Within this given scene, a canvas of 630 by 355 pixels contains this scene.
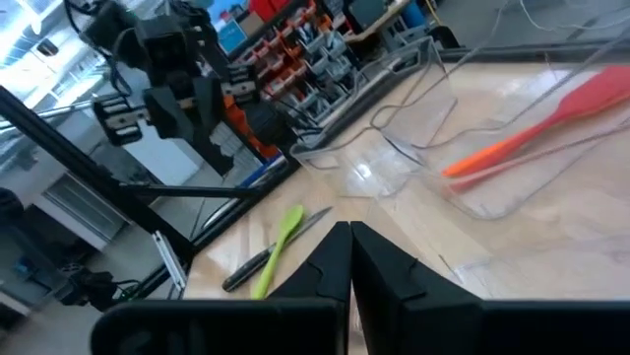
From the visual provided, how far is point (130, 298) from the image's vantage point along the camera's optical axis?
0.813m

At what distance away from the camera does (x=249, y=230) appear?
2.235 ft

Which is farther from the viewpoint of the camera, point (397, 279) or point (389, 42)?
point (389, 42)

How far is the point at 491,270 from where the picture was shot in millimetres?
267

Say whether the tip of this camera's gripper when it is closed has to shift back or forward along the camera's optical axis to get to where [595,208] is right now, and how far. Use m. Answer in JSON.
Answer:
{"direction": "forward", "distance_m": 0.140}

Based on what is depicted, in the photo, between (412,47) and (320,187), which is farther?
(412,47)

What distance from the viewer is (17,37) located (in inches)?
136.91

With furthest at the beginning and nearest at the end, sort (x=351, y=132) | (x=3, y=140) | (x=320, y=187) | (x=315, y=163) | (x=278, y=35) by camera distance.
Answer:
(x=3, y=140)
(x=278, y=35)
(x=351, y=132)
(x=320, y=187)
(x=315, y=163)

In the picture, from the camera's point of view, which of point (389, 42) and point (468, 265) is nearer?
point (468, 265)

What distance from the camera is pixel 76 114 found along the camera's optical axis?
13.817 feet

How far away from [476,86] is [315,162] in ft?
0.945

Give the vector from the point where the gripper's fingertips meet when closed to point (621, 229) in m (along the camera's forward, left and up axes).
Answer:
(0.118, -0.210, -0.017)

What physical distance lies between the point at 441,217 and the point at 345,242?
29.5 cm

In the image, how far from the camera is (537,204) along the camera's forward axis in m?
0.285

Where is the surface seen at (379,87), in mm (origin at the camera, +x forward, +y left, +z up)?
(756, -151, 220)

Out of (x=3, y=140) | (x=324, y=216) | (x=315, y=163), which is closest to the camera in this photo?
(x=315, y=163)

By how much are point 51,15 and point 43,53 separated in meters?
0.460

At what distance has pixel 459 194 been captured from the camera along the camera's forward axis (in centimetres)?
35.6

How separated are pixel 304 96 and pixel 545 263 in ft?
7.492

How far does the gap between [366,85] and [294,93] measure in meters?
1.660

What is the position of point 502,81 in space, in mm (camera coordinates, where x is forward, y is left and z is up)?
(466, -275, 146)

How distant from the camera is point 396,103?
26.44 inches

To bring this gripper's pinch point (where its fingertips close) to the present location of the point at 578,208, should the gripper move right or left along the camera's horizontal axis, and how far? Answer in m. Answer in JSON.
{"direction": "right", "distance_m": 0.204}

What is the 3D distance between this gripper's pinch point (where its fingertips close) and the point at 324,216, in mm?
412

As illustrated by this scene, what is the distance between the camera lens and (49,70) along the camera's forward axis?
382.0cm

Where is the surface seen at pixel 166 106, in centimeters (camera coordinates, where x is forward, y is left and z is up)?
(33.5, 15.8, 7.8)

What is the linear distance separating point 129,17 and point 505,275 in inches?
18.49
